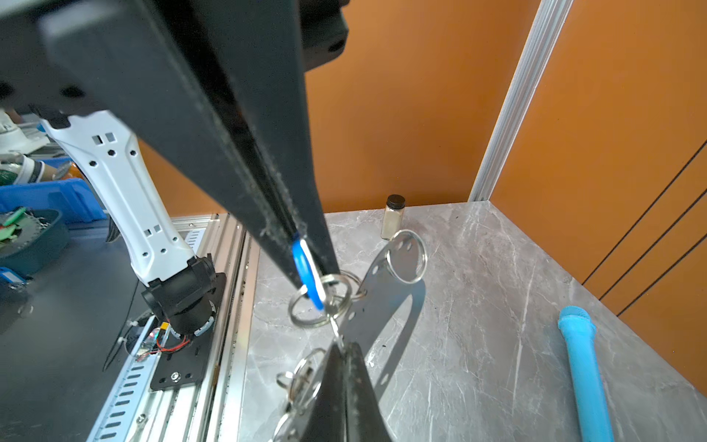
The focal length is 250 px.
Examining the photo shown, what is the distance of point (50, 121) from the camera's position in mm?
221

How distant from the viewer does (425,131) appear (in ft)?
2.177

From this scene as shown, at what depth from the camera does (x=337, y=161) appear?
66.7 centimetres

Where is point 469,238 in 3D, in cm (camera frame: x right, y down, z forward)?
(32.9, 6.1, 65.5)

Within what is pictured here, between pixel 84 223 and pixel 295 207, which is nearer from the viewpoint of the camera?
pixel 295 207

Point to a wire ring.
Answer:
[309, 324]

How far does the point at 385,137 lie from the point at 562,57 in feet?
1.380

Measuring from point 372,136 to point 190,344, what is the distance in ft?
1.834

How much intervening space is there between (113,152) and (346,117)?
45.3 cm

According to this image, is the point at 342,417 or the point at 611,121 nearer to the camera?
the point at 342,417

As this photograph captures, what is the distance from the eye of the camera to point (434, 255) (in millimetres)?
600

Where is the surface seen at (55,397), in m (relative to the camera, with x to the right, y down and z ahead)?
(-0.406, 0.242, 0.347)

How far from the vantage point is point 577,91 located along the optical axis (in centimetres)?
53.0

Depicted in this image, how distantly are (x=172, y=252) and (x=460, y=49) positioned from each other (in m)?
0.684

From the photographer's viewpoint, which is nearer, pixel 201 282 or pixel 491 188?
pixel 201 282

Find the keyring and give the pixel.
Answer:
[348,296]

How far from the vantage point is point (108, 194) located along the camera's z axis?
270 mm

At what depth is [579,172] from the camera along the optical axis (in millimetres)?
539

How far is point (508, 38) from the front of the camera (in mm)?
577
